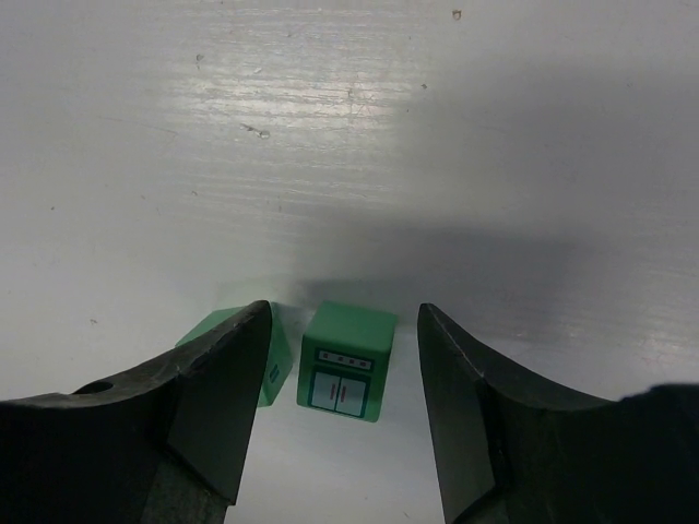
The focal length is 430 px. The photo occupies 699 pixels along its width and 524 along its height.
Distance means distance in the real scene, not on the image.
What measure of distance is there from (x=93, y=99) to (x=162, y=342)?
101mm

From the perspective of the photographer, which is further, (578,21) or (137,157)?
(137,157)

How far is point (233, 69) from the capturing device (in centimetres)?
14.8

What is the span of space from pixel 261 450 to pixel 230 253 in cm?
9.3

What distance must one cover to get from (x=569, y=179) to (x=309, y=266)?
97 millimetres

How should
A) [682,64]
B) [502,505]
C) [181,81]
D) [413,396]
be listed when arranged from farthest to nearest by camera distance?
[413,396]
[181,81]
[682,64]
[502,505]

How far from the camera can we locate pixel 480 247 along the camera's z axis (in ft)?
0.503

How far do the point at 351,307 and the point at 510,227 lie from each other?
0.065 m

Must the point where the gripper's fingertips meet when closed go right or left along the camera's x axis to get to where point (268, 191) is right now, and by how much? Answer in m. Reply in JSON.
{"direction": "left", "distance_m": 0.028}

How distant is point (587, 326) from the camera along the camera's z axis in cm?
15.6

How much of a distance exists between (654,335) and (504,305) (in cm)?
5.5

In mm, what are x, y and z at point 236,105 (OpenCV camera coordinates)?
(-44, -55, 152)

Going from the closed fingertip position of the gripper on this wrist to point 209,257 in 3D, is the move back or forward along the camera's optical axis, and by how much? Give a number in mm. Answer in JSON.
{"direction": "forward", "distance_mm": 21}

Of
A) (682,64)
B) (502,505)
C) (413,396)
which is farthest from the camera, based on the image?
(413,396)

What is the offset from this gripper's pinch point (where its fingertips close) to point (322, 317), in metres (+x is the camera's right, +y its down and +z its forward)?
(-0.007, 0.002, 0.006)

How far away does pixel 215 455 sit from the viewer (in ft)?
0.320

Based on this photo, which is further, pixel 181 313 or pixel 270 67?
pixel 181 313

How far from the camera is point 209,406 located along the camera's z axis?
0.093 m

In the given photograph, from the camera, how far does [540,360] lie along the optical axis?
6.40 inches

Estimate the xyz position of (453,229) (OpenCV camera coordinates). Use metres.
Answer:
(0.034, -0.010, 0.153)

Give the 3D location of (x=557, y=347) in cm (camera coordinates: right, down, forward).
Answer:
(7.4, 3.3, 16.0)

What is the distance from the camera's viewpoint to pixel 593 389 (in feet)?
0.534

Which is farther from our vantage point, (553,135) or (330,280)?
(330,280)

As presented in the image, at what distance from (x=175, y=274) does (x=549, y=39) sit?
160 millimetres

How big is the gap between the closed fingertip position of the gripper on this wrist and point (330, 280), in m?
0.021

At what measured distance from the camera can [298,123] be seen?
150mm

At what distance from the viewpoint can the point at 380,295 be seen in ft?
0.539
